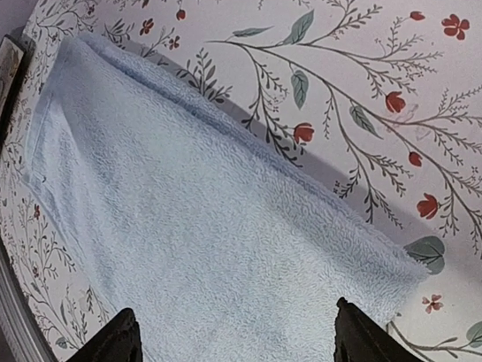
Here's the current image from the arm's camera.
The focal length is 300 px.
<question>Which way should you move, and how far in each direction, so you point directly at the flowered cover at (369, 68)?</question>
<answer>right: 7.2 centimetres; up: 7.4 centimetres</answer>
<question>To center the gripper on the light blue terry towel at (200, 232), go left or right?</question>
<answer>left</answer>
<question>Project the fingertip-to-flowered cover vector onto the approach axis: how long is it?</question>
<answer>about 9.3 centimetres</answer>
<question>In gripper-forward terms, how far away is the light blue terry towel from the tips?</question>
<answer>about 8.0 centimetres</answer>
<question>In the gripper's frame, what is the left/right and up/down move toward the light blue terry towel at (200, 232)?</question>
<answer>left: 2.1 centimetres; down: 2.1 centimetres</answer>
